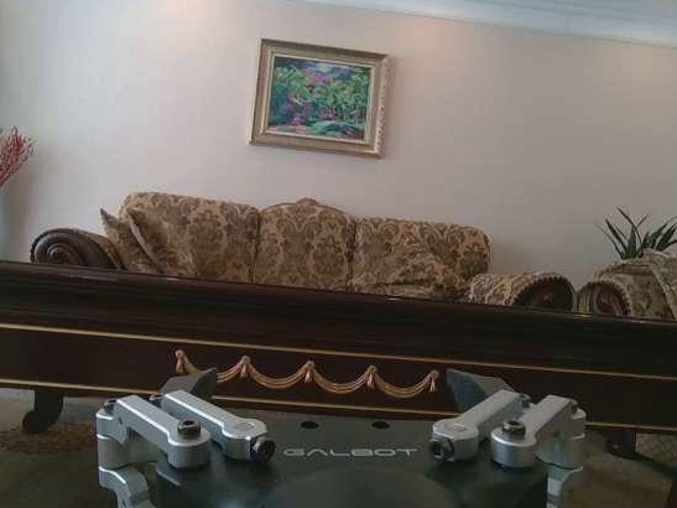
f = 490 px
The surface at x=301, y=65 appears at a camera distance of 112.1 in.
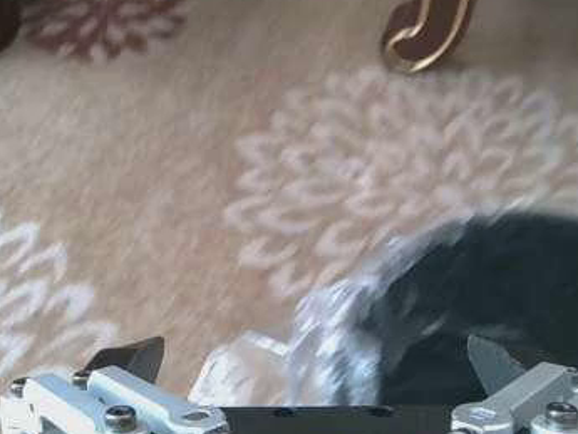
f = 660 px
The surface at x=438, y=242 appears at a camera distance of 12.1 in.
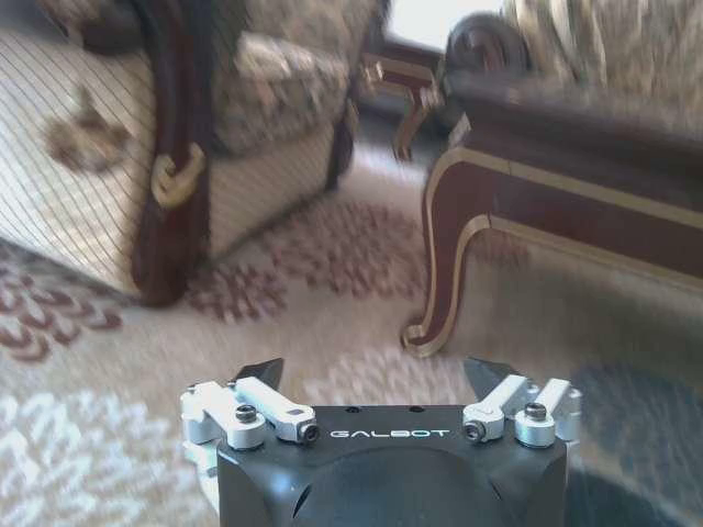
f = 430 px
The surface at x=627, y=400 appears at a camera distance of 32.5 in.
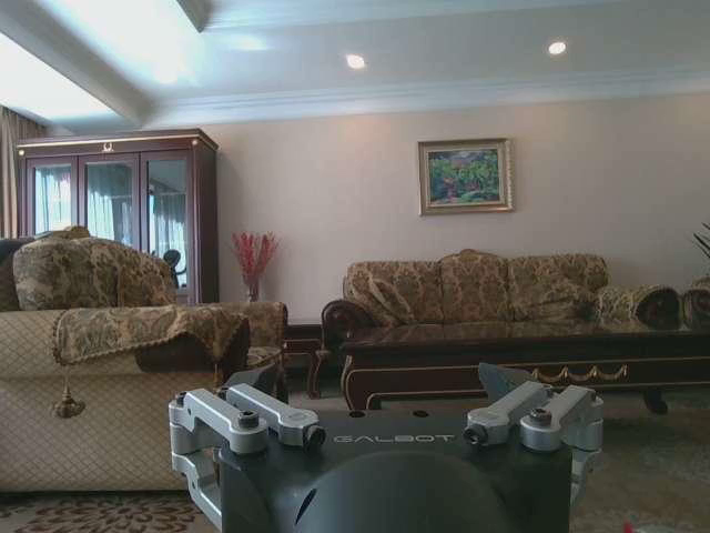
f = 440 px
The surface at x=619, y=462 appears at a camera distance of 63.4 in.
